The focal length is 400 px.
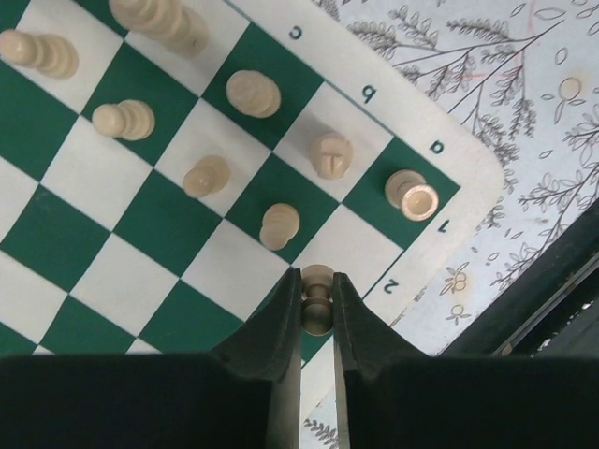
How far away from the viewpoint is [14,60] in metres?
0.148

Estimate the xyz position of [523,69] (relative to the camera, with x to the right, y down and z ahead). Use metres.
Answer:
(0.093, -0.064, 0.160)

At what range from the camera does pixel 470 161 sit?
16.9 centimetres

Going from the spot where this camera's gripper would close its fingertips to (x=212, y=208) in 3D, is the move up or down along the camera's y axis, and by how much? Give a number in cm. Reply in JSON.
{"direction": "up", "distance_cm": 2.8}

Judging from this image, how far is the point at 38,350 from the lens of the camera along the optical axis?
0.205 metres

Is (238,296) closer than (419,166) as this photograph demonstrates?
No

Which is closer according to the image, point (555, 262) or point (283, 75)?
point (283, 75)

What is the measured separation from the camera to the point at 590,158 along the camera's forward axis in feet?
0.544

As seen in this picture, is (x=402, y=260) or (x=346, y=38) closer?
(x=346, y=38)

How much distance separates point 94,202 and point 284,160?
3.44 inches

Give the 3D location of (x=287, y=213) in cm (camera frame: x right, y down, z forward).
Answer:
(-0.5, -0.5, 17.2)

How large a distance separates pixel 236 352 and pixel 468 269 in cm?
13.9

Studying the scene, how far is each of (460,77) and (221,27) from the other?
99mm

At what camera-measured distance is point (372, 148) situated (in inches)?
6.71

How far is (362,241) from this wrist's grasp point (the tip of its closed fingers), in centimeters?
4.0

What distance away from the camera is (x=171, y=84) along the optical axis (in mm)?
170

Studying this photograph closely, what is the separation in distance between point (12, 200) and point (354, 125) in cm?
15.5

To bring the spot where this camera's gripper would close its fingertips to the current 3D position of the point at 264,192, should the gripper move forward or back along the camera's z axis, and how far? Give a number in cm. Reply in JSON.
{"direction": "forward", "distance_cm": 3.0}

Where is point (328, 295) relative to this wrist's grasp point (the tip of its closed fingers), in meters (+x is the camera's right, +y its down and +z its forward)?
(0.001, 0.002, -0.024)

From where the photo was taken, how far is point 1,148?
182 mm

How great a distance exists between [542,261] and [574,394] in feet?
0.626

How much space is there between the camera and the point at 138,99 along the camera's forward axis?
173 mm

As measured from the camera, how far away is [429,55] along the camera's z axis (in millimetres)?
161

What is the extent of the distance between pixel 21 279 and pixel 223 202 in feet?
0.343

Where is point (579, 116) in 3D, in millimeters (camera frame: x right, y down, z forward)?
(119, -46, 162)
